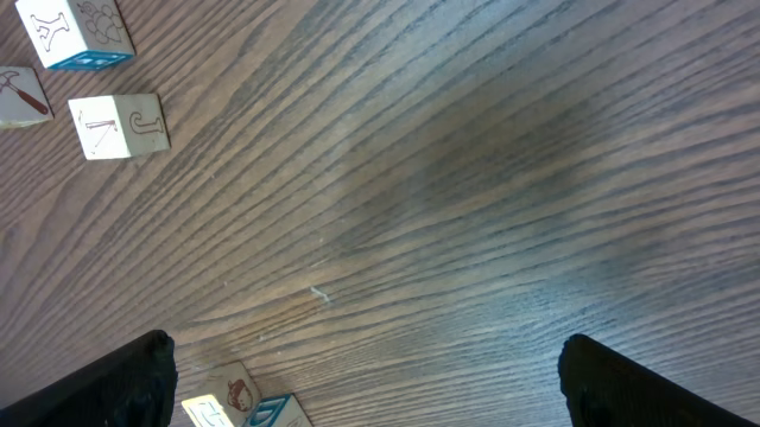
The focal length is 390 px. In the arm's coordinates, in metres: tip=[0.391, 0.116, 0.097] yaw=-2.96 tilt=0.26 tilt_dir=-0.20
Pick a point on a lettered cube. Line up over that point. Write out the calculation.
Lettered cube: at (120, 123)
Going straight down, the gripper lands at: (429, 216)
Gap right in the picture ≈ -0.151 m
Gap up in the picture ≈ 0.043 m
Picture right, in the arm's axes = (cos(yaw), sin(yaw)) = (cos(-2.96), sin(-2.96)) = (-0.984, -0.181)
Picture up, in the arm's axes = (-sin(yaw), cos(yaw)) = (0.181, -0.984)
Move = gap right × picture right + gap up × picture up = -0.151 × (-0.984, -0.181) + 0.043 × (0.181, -0.984) = (0.156, -0.015) m
New position = tip + move = (0.391, 0.116) + (0.156, -0.015) = (0.547, 0.101) m
Length of the move = √(0.156² + (-0.015)²) = 0.157 m
Lined up before the move (within 0.02 m)? 0.157 ≥ 0.02, so no
